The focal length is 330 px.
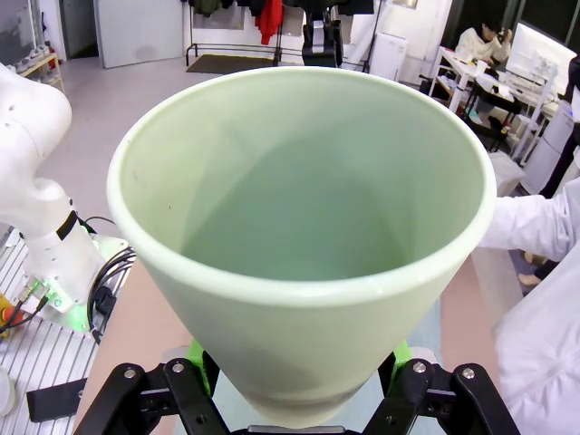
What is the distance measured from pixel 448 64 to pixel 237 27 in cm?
231.6

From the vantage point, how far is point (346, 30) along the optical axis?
3212 millimetres

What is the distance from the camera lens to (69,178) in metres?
1.872

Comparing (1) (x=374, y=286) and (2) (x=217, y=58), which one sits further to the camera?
(2) (x=217, y=58)

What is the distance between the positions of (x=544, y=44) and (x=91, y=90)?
167.08 inches

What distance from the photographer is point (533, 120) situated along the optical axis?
2.121 m

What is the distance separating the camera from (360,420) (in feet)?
1.150

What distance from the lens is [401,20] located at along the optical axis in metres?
3.072

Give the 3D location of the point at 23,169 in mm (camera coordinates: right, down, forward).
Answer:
(-371, -80, 342)

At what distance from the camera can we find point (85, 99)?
105.94 inches

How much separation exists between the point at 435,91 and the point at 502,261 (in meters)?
1.843

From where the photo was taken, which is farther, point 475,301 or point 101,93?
point 101,93

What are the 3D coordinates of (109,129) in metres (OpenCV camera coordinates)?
(-1.474, -0.794, 2.304)

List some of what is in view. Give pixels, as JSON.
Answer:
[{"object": "cup", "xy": [304, 227]}]

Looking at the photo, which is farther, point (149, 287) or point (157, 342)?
point (149, 287)

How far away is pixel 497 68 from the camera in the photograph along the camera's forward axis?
247.4 centimetres

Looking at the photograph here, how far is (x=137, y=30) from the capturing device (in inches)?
121.39

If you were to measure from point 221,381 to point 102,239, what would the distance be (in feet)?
1.572
